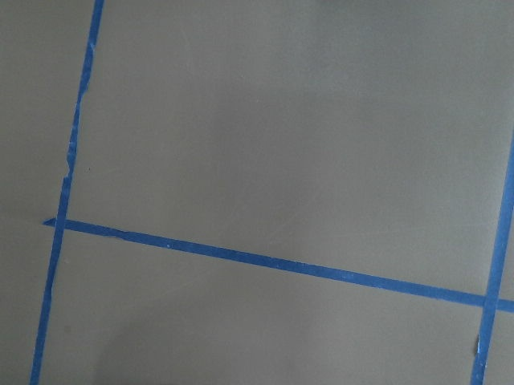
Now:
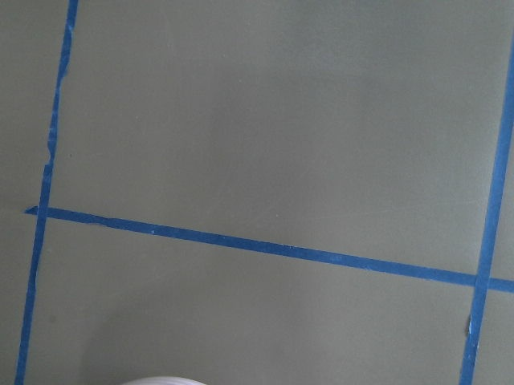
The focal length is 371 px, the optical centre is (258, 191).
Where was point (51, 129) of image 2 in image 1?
[71, 143]
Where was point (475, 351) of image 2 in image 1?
[483, 371]
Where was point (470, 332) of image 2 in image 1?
[478, 352]
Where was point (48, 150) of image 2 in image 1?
[67, 163]
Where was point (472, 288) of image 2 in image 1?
[481, 308]
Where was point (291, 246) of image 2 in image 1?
[303, 263]
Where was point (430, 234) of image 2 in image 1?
[441, 255]
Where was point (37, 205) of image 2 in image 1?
[55, 217]
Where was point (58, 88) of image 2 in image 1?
[78, 103]
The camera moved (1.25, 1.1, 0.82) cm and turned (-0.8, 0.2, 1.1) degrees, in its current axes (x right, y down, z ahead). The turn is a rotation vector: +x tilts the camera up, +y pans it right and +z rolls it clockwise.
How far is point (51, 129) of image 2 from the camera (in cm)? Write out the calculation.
Same point in image 1: (71, 143)
Lens distortion: small
Corrected for the turn = (71, 143) rotated by (0.8, -0.2, -1.1) degrees = (68, 141)
Shift in x = 68 − 51 = 17 px
Pixels from centre = 68 − 258 = -190 px
Depth = (focal length × move right − pixels from centre × move ahead) ÷ shift = (371 × 1.25 − (-190) × 0.82) ÷ 17 = (463.75 − (-155.8)) ÷ 17 = 619.55 ÷ 17 = 36.4 cm
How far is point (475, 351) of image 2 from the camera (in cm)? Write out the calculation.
Same point in image 1: (483, 371)
Lens distortion: small
Corrected for the turn = (483, 371) rotated by (0.8, -0.2, -1.1) degrees = (483, 360)
Shift in y = 360 − 351 = 9 px, too small to triangulate
Depth ≈ 30.9 cm
